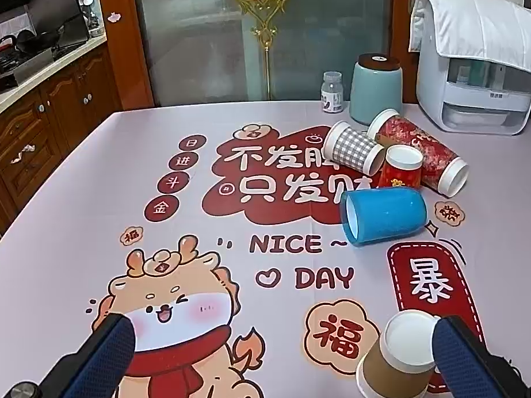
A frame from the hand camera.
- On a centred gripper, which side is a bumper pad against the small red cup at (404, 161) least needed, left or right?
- Left.
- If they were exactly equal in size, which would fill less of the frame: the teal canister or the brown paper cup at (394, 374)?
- The teal canister.
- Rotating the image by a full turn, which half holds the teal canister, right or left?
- Right.
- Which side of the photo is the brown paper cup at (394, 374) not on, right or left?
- Left.
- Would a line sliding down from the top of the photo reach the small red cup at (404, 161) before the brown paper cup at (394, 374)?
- Yes.
